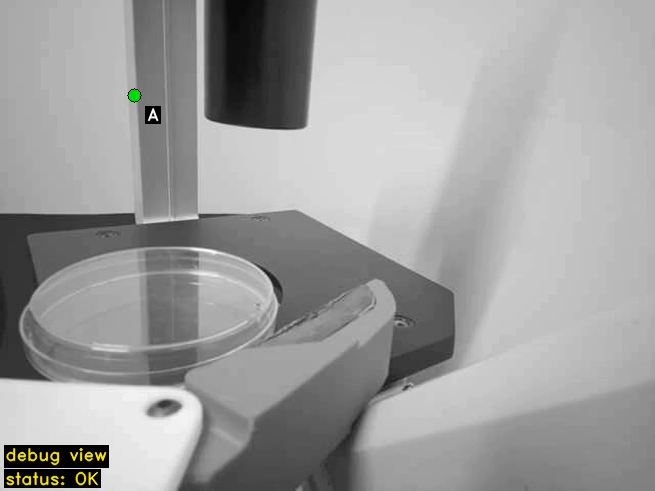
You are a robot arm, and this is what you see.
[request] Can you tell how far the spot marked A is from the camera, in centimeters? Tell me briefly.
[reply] 28.3 cm or so.
